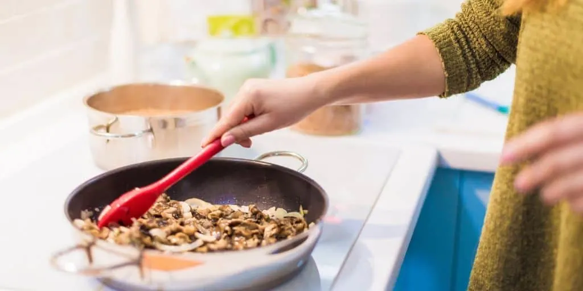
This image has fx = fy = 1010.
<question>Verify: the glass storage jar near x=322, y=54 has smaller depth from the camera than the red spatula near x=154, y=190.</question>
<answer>no</answer>
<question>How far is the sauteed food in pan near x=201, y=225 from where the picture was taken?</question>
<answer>3.4 feet</answer>
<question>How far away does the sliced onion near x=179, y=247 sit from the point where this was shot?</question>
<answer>3.3 feet</answer>
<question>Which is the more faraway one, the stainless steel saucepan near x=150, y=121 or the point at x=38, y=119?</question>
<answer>the point at x=38, y=119</answer>
